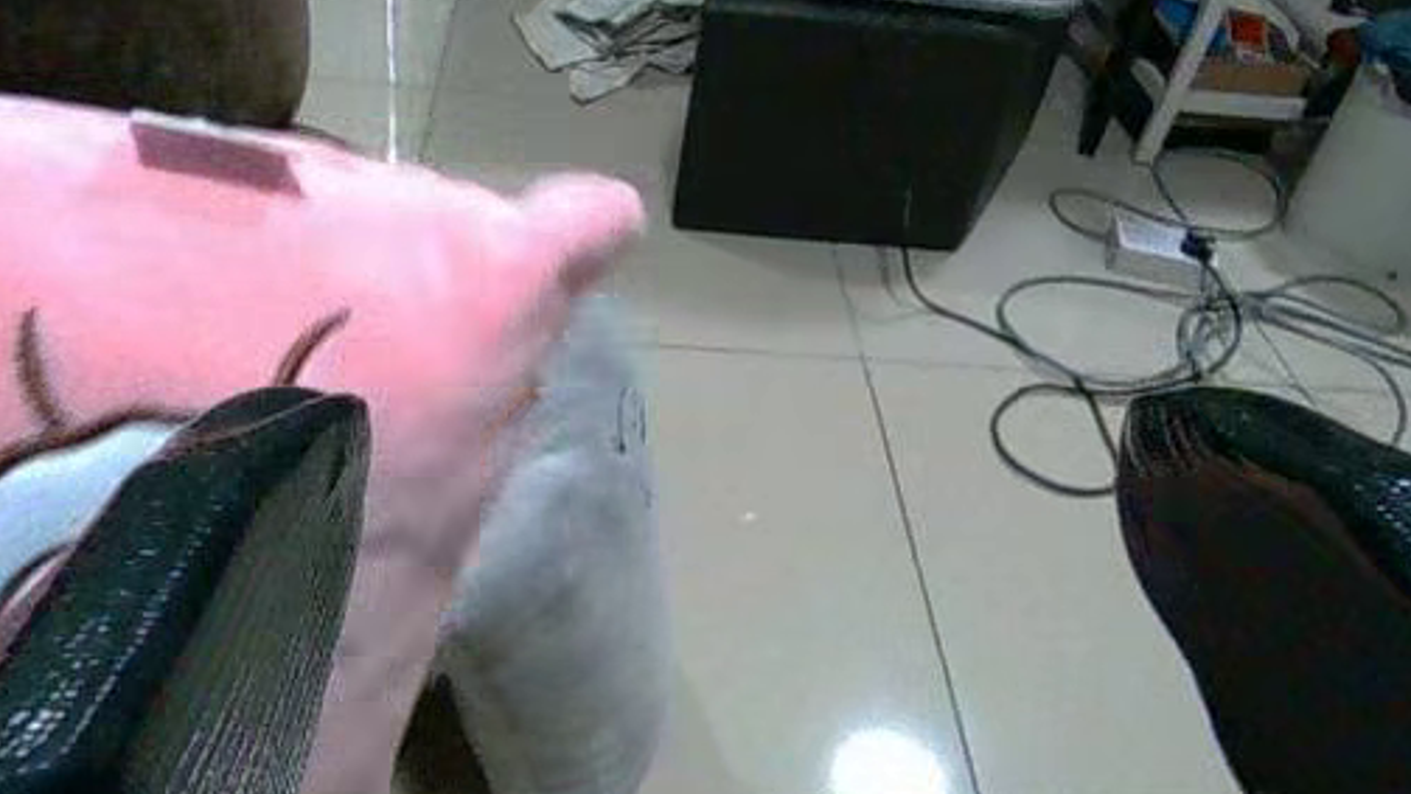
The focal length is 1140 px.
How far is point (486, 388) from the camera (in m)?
0.265
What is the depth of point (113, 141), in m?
0.237
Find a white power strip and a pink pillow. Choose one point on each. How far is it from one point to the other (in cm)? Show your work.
White power strip: pixel (1148, 251), depth ≈ 148.2 cm
Pink pillow: pixel (15, 287), depth ≈ 21.3 cm
Difference across the image ≈ 77.4 cm
Depth difference = 148.2 − 21.3 = 126.9 cm
Distance = √(difference across the image² + depth difference²) = √(77.4² + 126.9²) = 148.6 cm
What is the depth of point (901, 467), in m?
1.180
